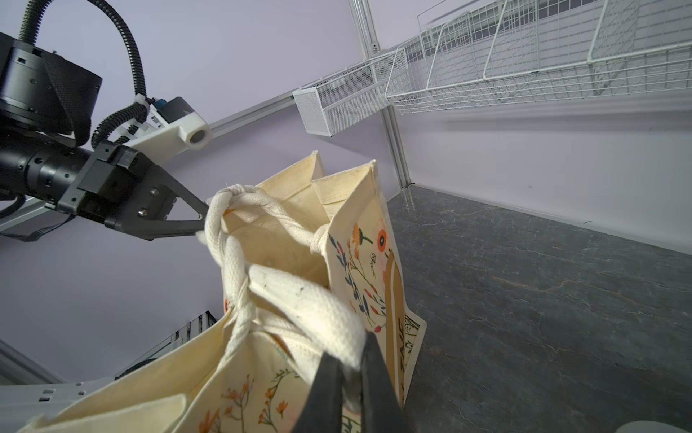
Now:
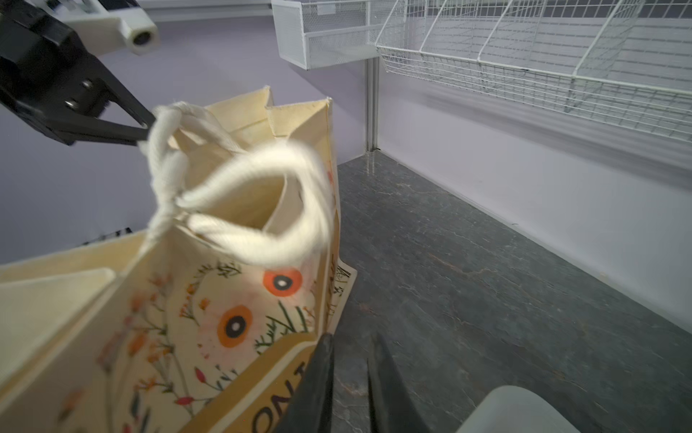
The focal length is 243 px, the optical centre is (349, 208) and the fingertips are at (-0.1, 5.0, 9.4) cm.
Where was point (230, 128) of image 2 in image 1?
[281, 197]
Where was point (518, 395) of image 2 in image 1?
[651, 431]
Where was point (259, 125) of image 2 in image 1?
[308, 189]
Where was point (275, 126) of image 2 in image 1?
[322, 196]
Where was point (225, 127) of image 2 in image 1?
[276, 197]
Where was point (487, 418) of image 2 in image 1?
out of view
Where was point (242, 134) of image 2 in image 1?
[292, 202]
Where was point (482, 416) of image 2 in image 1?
out of view
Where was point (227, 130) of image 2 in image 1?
[278, 199]
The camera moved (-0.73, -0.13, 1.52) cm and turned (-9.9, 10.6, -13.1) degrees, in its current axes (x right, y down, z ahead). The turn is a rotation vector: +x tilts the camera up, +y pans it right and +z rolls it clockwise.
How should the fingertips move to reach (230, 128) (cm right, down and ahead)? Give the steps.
Same point in image 1: (281, 197)
Lens distortion: small
Corrected for the turn = (281, 197) rotated by (9.9, -10.6, 13.1) degrees = (237, 130)
Parallax in x = 237 − 230 = 7 px, too small to triangulate
Estimated depth ≈ 27.5 cm
Right of the camera ≈ -13.5 cm
Down from the camera ≈ -8.5 cm
From the fingertips = (right, down, depth) − fingertips = (-13.5, -8.5, 27.5) − (-0.1, 5.0, 9.4) = (-13.4, -13.5, 18.1) cm
Between the fingers? no
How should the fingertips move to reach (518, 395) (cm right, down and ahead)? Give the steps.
Same point in image 1: (651, 431)
Lens distortion: small, but non-square pixels can throw off triangulation
Estimated depth ≈ 21.8 cm
Right of the camera ≈ 15.2 cm
Down from the camera ≈ 15.8 cm
From the fingertips = (right, down, depth) − fingertips = (15.2, 15.8, 21.8) − (-0.1, 5.0, 9.4) = (15.3, 10.8, 12.4) cm
Between the fingers? no
